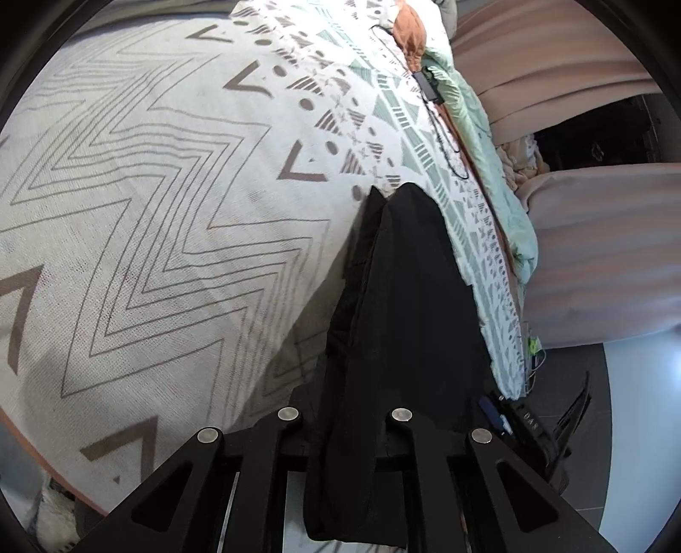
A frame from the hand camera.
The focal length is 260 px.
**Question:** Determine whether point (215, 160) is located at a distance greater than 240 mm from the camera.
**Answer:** no

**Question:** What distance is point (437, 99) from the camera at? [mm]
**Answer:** approx. 591 mm

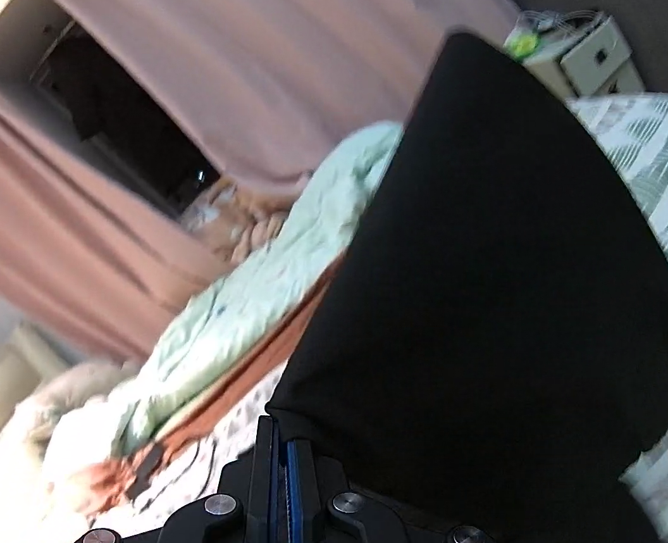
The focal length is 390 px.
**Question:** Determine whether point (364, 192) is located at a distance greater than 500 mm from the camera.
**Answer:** yes

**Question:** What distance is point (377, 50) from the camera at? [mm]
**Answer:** approx. 1281 mm

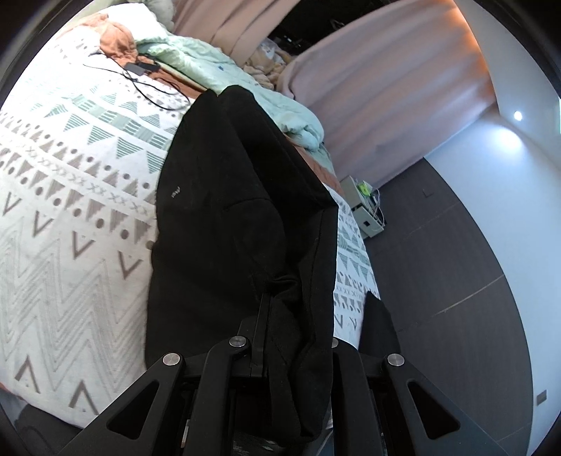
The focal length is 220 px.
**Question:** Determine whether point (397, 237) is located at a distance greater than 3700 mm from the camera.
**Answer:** no

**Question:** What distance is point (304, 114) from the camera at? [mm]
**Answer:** approx. 1151 mm

